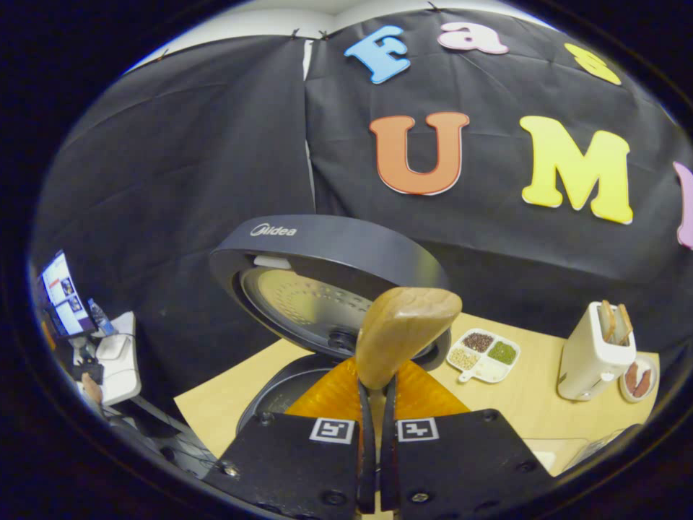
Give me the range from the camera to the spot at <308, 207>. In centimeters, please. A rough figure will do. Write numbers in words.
One hundred five centimetres
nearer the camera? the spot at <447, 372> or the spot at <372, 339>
The spot at <372, 339>
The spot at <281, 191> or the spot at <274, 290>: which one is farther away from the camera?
The spot at <281, 191>
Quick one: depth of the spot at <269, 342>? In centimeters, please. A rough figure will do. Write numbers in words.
One hundred thirteen centimetres
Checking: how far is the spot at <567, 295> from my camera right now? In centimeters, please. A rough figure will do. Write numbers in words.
Forty-seven centimetres
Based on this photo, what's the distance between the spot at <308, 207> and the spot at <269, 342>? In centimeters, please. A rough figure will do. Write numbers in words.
Eighty-one centimetres
